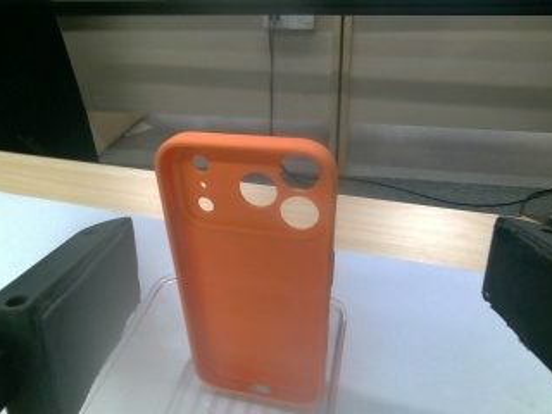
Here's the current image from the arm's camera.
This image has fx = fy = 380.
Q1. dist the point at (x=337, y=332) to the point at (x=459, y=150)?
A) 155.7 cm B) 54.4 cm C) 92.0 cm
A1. A

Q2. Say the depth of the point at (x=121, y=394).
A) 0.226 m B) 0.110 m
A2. A

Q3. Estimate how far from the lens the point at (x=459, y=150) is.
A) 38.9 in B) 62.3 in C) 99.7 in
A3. B

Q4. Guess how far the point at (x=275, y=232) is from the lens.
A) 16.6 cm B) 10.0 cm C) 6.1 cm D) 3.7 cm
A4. A

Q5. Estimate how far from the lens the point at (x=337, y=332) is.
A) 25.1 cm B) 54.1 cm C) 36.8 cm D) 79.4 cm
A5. A

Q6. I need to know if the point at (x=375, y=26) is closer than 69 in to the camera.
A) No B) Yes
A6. B

